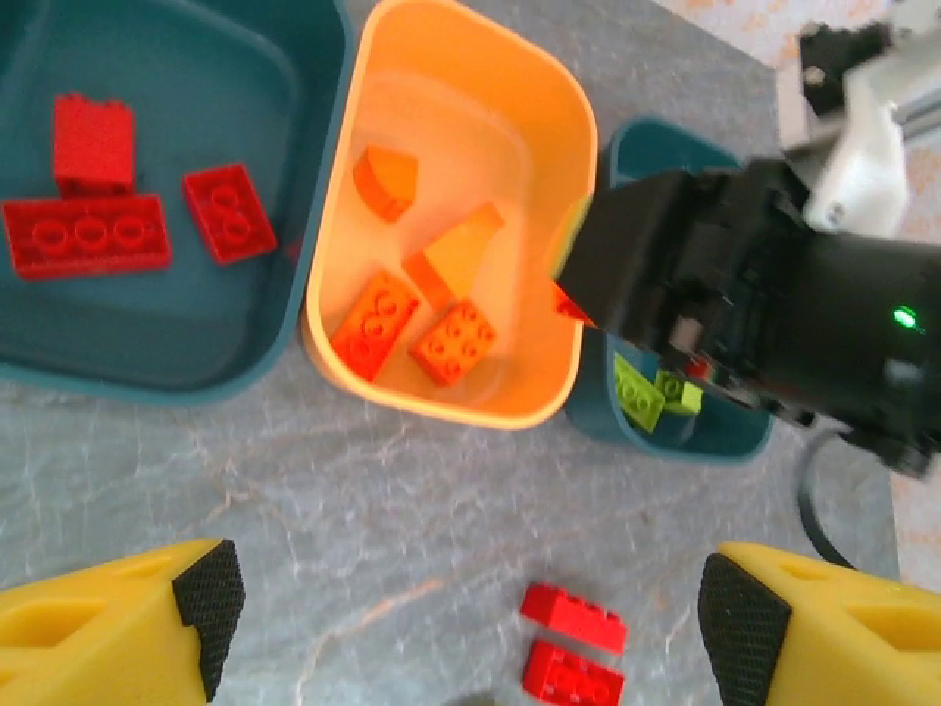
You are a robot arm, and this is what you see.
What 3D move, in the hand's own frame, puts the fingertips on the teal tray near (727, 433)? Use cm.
19.6 cm right; 17.4 cm down; 30.4 cm forward.

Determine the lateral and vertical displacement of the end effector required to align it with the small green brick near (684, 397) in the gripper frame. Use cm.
15.9 cm right; 14.5 cm down.

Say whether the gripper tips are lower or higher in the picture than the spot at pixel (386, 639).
Higher.

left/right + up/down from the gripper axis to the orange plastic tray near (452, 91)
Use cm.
1.5 cm left; 6.2 cm up.

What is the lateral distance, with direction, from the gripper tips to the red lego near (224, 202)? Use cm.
13.3 cm left.

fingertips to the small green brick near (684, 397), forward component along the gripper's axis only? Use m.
0.307 m.

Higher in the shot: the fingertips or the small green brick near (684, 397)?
The small green brick near (684, 397).

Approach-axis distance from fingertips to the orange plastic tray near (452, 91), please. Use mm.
373 mm.

